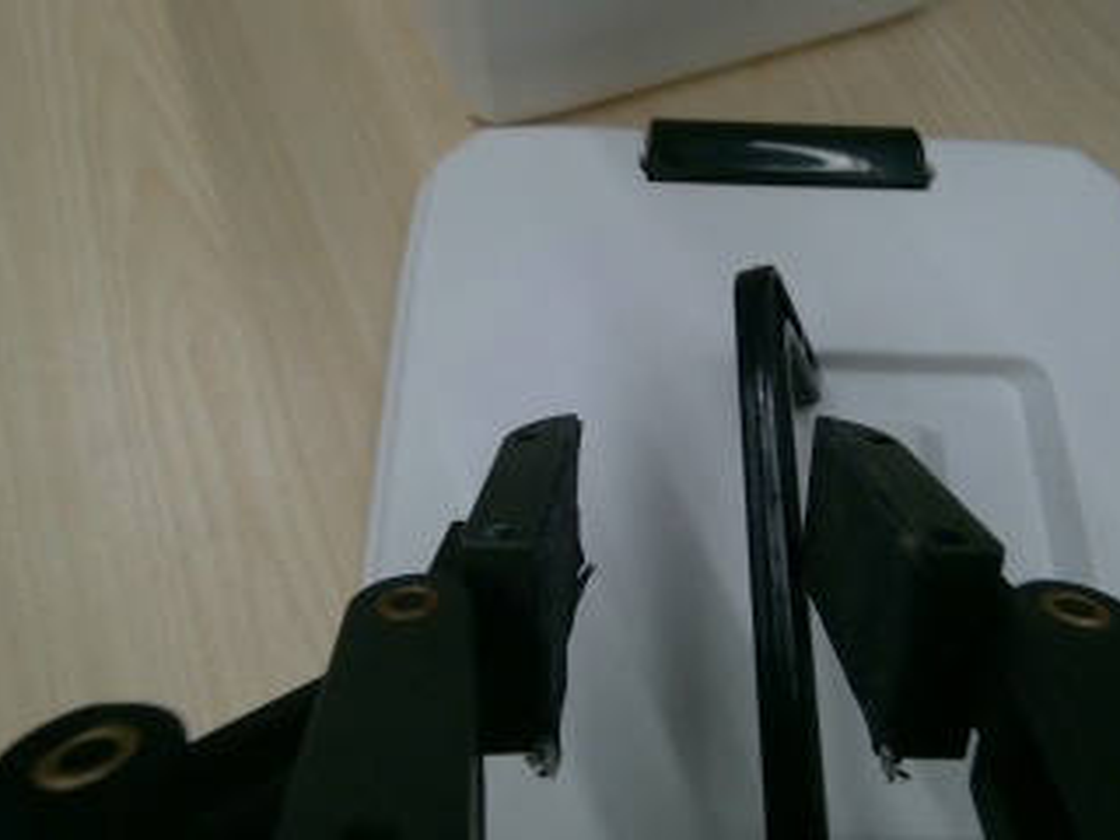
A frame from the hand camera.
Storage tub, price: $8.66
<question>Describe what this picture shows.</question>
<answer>A black two-fingered gripper is held open around a thin black handle over a white lid on a light wooden surface.</answer>
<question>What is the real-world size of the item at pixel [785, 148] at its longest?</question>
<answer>6.7cm.</answer>
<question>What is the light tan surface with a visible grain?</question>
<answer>It is a wooden or wood-look surface, such as a tabletop.</answer>
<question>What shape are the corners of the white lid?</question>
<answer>The corners of the white lid are rounded.</answer>
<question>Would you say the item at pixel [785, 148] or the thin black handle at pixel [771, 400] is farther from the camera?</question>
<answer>The item at pixel [785, 148].</answer>
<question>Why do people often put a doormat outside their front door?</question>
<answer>A doormat lets people wipe dirt off their shoes before they come inside.</answer>
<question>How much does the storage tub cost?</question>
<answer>The storage tub costs $8.66.</answer>
